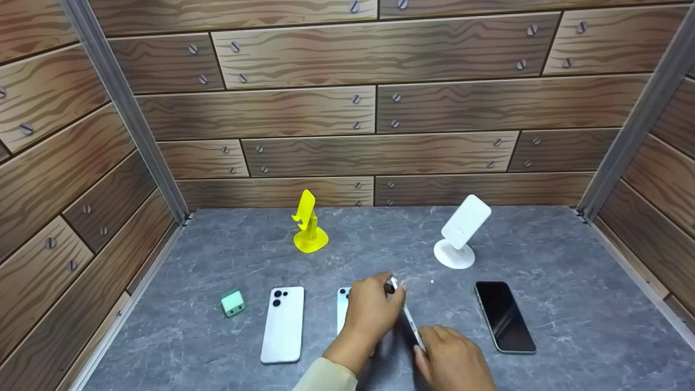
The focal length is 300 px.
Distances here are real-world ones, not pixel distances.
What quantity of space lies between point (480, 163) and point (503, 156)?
0.055 meters

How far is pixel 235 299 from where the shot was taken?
635 mm

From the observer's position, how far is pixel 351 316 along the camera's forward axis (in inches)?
18.85

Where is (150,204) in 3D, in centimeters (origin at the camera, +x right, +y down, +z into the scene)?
(-51.0, 4.1, 81.2)

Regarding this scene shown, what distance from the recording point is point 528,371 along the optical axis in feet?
1.689

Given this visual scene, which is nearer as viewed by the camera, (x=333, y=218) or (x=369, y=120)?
(x=369, y=120)

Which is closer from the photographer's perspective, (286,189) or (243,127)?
(243,127)

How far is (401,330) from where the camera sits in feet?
1.899

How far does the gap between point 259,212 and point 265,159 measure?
0.178 m

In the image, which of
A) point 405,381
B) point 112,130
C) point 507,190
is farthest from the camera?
point 507,190

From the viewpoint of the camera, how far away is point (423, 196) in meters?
0.847

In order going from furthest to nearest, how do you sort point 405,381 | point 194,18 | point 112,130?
point 112,130
point 194,18
point 405,381

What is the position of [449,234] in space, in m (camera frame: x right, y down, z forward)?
(0.265, 0.106, 0.690)

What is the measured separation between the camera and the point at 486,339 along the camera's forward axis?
559 millimetres

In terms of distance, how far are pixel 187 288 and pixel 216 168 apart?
0.322 metres

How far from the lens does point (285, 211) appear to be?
891 mm

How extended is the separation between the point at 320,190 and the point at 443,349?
541mm

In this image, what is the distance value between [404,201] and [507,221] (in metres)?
0.276

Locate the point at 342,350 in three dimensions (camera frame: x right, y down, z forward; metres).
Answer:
(0.009, 0.239, 0.437)

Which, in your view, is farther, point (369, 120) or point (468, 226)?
point (369, 120)

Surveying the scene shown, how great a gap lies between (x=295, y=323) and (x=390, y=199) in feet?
1.426

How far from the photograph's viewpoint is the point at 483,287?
63.7 cm

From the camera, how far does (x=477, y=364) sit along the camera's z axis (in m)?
0.420
